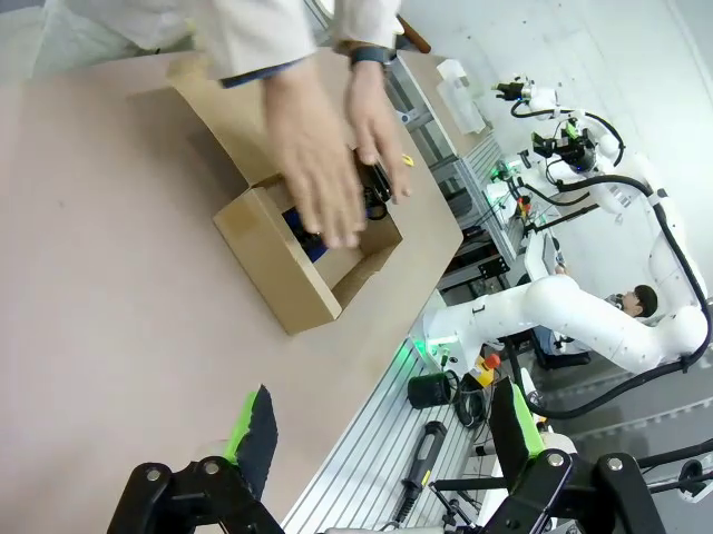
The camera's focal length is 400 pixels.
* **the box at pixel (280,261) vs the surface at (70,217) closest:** the surface at (70,217)
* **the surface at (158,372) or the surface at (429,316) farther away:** the surface at (429,316)
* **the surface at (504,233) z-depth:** 1922 mm
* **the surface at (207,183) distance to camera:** 491 mm
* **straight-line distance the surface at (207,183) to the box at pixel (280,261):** 151 mm
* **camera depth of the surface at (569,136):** 816 mm
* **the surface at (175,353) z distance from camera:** 392 mm
